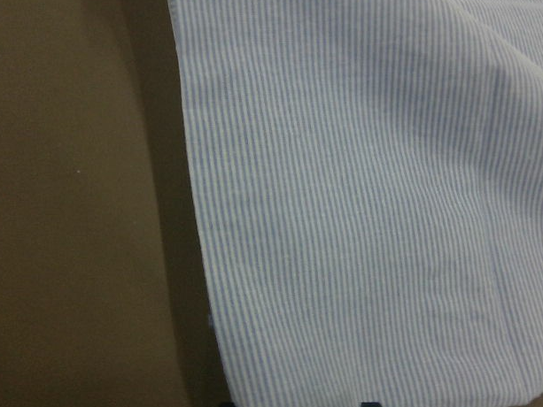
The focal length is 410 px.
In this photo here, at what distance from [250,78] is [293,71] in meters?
0.021

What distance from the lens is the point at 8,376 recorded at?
0.455 feet

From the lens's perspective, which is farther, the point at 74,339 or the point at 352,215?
the point at 352,215

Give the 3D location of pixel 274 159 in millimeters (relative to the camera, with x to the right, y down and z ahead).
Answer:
(1, -18, 171)

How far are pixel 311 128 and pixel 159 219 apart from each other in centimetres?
7.4

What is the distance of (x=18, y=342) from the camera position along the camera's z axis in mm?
142

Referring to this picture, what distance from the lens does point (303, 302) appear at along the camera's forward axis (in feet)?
0.545

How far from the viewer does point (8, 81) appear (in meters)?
0.156

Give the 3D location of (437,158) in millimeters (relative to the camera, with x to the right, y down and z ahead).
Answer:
(77, -21, 191)

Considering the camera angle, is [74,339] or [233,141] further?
[233,141]

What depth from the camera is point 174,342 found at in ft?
0.511

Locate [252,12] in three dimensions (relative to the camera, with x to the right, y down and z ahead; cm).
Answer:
(-0.8, -8.4, 18.0)

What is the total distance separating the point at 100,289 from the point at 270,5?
0.138 metres

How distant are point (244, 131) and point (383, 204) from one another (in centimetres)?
6.7

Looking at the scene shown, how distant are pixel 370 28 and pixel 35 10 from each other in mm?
141

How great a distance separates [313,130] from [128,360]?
11.7 cm

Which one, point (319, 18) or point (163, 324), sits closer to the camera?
point (163, 324)

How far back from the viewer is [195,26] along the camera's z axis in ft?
0.577

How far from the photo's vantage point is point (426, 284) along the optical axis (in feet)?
0.576

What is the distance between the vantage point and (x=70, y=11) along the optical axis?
169mm

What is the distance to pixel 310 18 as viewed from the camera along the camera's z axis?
0.607ft
